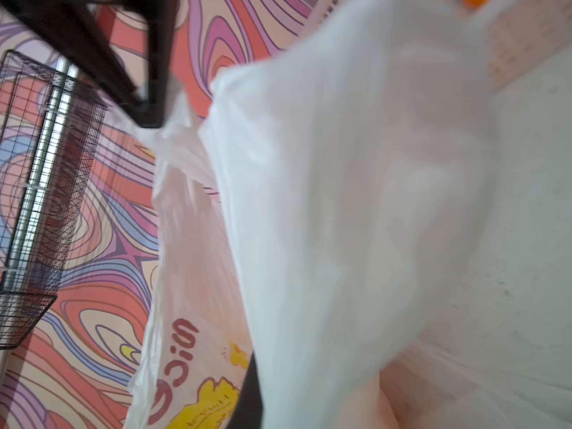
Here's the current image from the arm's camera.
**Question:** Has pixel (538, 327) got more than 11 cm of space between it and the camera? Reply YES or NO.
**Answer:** YES.

